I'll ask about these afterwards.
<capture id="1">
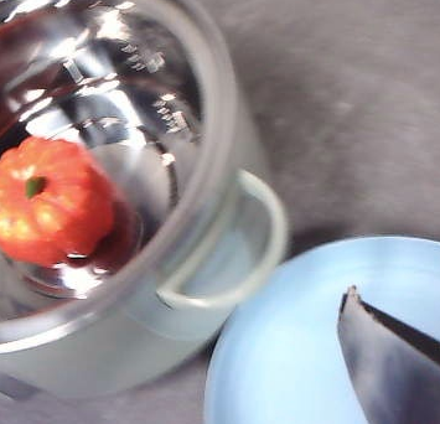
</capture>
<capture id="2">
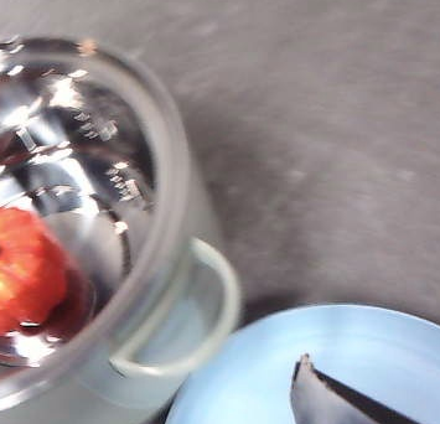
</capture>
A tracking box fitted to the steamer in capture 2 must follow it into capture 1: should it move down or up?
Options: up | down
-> up
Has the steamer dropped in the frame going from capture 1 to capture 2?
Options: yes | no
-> yes
